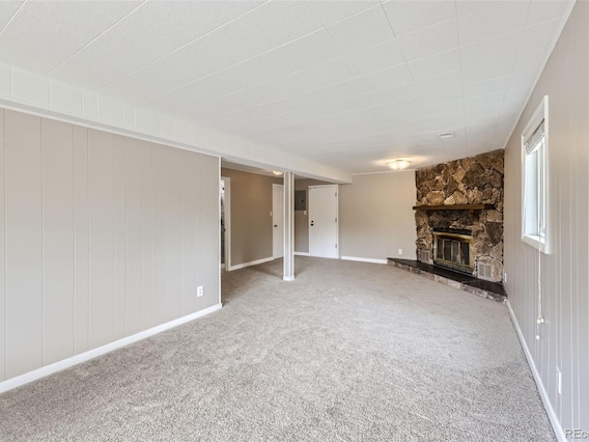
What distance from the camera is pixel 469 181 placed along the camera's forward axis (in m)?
4.88

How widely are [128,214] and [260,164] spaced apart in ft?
6.30

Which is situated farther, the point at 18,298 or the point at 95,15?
the point at 18,298

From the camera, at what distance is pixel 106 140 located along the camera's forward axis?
2.57 meters

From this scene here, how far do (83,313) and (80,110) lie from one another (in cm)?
167

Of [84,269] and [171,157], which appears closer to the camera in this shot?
[84,269]

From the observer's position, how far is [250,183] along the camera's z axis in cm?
663

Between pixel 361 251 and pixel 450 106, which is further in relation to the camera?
pixel 361 251

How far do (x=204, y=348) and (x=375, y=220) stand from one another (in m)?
5.14

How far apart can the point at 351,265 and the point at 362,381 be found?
4.55m

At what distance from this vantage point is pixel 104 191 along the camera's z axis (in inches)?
101

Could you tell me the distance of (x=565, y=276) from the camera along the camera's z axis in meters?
1.46

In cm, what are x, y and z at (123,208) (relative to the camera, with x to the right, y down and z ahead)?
(-161, -12, 271)

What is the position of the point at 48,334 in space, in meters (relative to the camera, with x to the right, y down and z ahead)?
(-1.93, 0.89, 2.26)

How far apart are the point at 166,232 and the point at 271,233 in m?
4.31

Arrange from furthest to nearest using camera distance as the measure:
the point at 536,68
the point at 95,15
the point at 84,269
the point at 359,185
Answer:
the point at 359,185, the point at 84,269, the point at 536,68, the point at 95,15

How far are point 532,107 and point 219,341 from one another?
134 inches

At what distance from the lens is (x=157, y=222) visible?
301 cm

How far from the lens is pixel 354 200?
7110mm

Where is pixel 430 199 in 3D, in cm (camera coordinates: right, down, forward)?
(279, -43, 573)

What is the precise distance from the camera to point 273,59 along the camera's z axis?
1774 mm

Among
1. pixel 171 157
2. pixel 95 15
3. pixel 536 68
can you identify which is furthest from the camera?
pixel 171 157

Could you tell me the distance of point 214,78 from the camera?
2.03 meters
